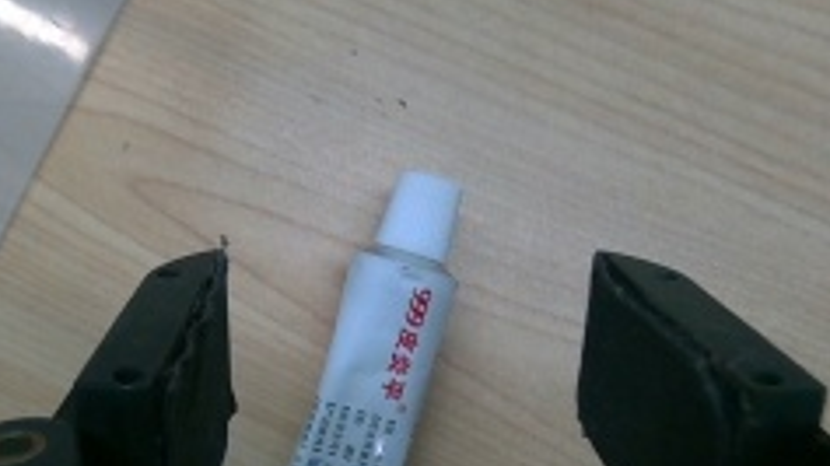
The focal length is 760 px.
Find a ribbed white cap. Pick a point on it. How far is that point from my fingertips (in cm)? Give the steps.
Where the fingertips would meet: pixel (402, 303), depth ≈ 11.2 cm
Ribbed white cap: pixel (418, 229), depth ≈ 15.1 cm
Forward = object depth − fingertip depth = 15.1 − 11.2 = 3.9 cm
Right of the fingertips ≈ 0.6 cm
Down from the fingertips ≈ -1.2 cm
Distance = √(forward² + right² + down²) = √(3.9² + 0.6² + (-1.2)²) = 4.1 cm
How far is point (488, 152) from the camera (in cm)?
16.9
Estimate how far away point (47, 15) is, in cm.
17.2
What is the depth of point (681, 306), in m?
0.084
